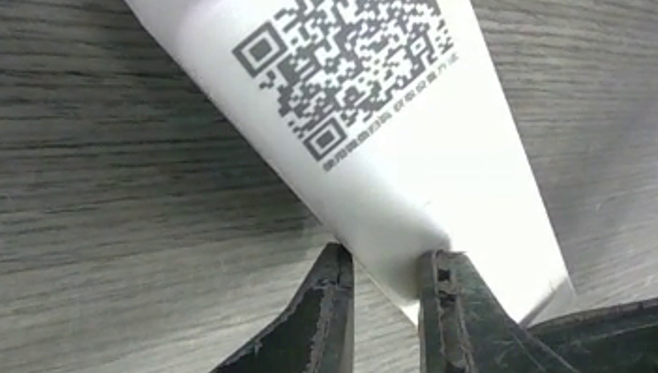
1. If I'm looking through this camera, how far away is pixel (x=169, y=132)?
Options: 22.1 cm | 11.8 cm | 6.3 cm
11.8 cm
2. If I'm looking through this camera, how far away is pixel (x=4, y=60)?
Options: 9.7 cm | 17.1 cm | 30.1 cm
9.7 cm
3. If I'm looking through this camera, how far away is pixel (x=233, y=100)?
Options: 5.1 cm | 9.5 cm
9.5 cm
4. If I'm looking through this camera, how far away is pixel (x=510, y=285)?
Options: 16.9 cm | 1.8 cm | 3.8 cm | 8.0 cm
16.9 cm
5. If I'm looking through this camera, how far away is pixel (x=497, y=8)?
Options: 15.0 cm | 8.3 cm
15.0 cm
